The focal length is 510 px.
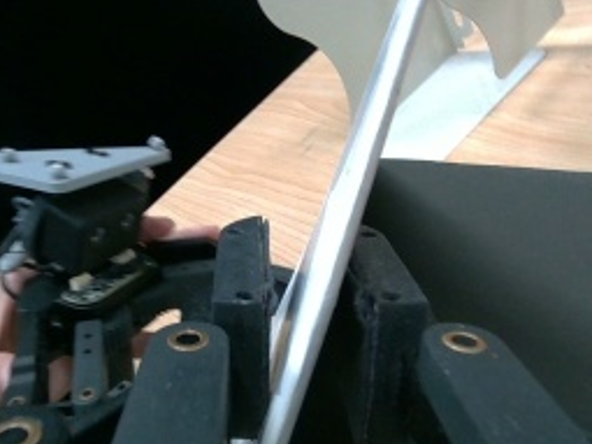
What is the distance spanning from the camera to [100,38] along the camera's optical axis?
2.927 ft

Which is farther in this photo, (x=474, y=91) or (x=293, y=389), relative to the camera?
(x=474, y=91)

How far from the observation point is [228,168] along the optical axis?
0.530 metres

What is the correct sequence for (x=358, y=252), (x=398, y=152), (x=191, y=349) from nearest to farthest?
(x=191, y=349) < (x=358, y=252) < (x=398, y=152)

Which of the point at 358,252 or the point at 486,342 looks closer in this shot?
the point at 486,342

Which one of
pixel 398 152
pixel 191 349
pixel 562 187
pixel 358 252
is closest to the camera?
pixel 191 349

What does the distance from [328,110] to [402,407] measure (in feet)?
1.452

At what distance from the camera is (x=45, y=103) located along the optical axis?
34.49 inches

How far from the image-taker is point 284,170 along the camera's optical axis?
45.8 centimetres

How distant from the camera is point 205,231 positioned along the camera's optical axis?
25.2 centimetres

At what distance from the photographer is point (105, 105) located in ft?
3.026

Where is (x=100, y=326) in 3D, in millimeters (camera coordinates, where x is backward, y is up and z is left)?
(-191, -41, 76)

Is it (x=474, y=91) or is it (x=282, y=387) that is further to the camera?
(x=474, y=91)

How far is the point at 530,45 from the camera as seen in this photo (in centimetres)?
33.8

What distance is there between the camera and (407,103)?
422 millimetres

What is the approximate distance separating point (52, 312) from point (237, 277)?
0.493 ft

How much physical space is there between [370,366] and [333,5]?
0.339 m

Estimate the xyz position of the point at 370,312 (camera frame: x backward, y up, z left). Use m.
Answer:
(-0.080, -0.014, -0.011)

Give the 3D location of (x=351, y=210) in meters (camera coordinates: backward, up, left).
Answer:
(-0.082, 0.002, -0.009)

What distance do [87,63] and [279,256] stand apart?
71.3 cm

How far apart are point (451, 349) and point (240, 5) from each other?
1.029 m

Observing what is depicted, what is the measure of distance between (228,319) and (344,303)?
0.080 ft

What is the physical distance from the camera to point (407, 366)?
78 mm
